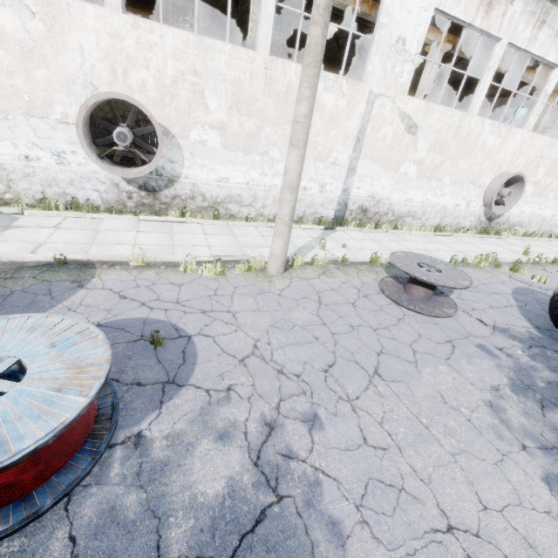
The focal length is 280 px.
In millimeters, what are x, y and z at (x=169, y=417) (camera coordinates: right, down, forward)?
(-1388, 1753, 3539)

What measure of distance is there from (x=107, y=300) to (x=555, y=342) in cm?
1022

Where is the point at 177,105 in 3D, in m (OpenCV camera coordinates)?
(-3.16, -5.41, 8.67)

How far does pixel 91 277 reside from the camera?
595 cm

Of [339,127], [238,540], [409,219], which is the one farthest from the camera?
[409,219]

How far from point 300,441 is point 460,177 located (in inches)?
605

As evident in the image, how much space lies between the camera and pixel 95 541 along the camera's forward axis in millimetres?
2439

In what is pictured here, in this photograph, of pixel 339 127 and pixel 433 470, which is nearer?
pixel 433 470

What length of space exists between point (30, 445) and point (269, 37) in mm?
10974

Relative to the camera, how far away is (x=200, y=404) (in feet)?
12.3

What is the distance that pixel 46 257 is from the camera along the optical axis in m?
6.16

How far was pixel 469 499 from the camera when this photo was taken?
10.7 feet

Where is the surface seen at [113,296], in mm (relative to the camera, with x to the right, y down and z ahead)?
(-3257, 352, 5500)

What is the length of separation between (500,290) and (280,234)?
7.74 m

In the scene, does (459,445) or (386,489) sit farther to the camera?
(459,445)

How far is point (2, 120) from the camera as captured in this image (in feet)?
24.8

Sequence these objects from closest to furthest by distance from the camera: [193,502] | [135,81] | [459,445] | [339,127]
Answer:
[193,502] < [459,445] < [135,81] < [339,127]

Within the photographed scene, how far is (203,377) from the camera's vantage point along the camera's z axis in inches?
163

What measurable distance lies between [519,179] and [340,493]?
60.8 ft

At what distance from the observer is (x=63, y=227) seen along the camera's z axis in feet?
25.9

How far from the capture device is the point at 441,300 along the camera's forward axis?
25.2ft

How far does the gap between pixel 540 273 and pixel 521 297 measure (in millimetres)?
4136
